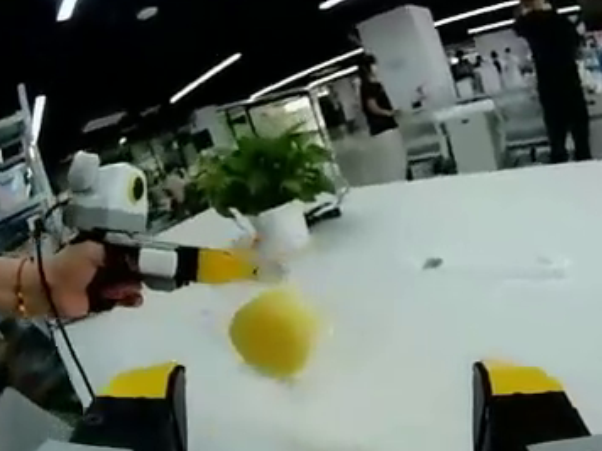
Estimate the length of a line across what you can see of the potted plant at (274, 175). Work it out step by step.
Actual span ≈ 28.6 cm
Endpoints: (238, 218), (309, 136)
Span in the image = √((309 - 238)² + (218 - 136)²) = 108 px
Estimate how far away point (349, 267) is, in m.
0.74
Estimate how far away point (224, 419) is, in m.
0.39
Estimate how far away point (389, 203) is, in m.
1.09
